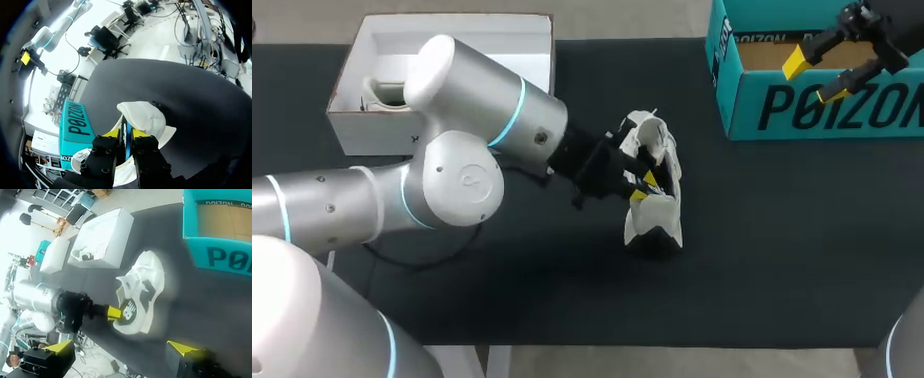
the shoe at (x=141, y=287) range from camera - 0.366 m.
the surface at (x=194, y=344) vs the white box at (x=104, y=235) nearer - The surface at (x=194, y=344).
closer: the surface at (x=166, y=234) or the surface at (x=50, y=273) - The surface at (x=166, y=234).
the surface at (x=112, y=318) distance to camera - 0.359 m.
viewer distance to the surface at (x=215, y=321) - 0.277 m.
the surface at (x=62, y=341) or the surface at (x=90, y=292) nearer camera - The surface at (x=90, y=292).
direct distance the white box at (x=104, y=235)–the shoe at (x=141, y=287) - 0.471 m.
